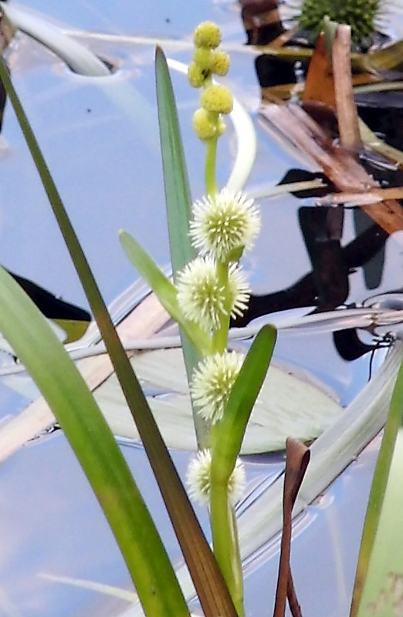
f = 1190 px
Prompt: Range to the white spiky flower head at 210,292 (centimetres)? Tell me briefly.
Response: About 31.5 cm from the camera.

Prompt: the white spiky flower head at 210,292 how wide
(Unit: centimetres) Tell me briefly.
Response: The white spiky flower head at 210,292: about 2.0 cm.

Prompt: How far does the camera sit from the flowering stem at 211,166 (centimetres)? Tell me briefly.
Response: Depth: 31.0 cm.

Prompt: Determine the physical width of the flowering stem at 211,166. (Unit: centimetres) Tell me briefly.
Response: The flowering stem at 211,166: about 0.3 cm.

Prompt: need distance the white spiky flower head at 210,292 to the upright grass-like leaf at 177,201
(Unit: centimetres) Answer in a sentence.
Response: That's roughly 7.4 cm.

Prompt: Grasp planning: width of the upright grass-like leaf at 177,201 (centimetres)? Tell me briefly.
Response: Maybe 0.7 cm.

